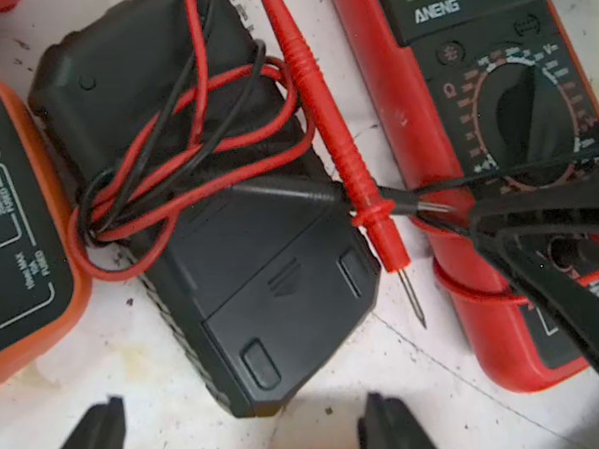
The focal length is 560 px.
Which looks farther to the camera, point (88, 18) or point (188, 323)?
point (88, 18)

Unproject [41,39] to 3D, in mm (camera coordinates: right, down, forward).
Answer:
(-89, -59, 180)

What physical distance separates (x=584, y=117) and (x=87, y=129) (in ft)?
0.623

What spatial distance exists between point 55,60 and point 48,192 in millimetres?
34

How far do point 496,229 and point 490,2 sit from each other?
9.0cm

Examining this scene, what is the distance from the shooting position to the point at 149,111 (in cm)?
15.6

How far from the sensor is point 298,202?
0.178 meters

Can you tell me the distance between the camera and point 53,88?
5.81 inches

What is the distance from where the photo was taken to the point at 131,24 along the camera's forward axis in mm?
155

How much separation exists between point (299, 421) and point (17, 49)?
0.504 ft

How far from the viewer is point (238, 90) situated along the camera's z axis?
16.4 centimetres

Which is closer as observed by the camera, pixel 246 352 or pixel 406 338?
pixel 246 352

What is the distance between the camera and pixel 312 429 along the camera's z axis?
213 millimetres

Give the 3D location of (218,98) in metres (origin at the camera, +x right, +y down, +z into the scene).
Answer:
(-0.024, -0.035, 0.162)

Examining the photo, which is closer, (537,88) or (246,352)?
(246,352)

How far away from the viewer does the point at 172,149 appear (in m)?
0.156

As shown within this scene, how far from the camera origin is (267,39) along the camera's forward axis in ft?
0.705

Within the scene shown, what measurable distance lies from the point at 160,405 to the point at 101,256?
0.160ft

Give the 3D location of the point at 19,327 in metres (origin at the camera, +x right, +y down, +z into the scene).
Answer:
(-0.071, 0.024, 0.144)

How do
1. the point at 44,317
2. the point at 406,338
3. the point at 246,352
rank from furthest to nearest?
the point at 406,338 → the point at 246,352 → the point at 44,317

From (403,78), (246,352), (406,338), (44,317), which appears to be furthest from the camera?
(406,338)

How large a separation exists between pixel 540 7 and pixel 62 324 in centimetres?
20.9

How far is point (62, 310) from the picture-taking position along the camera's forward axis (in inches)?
5.94
